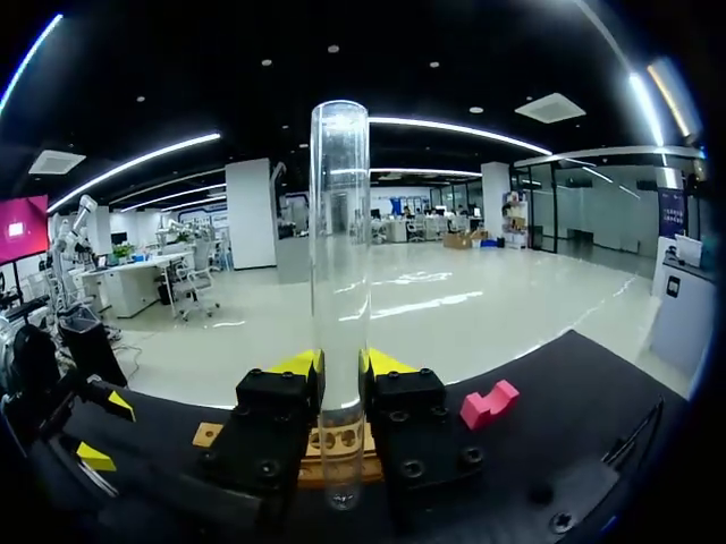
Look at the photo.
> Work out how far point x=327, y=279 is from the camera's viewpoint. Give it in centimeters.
Close to 8.7 centimeters.
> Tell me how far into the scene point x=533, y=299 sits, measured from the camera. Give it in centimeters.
Approximately 237.5 centimeters.
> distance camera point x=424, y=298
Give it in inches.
About 110.7 inches from the camera.
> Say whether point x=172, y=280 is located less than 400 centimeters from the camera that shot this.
yep
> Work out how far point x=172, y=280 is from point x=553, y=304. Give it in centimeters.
About 497.6 centimeters.
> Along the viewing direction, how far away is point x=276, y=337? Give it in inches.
Approximately 83.7 inches.
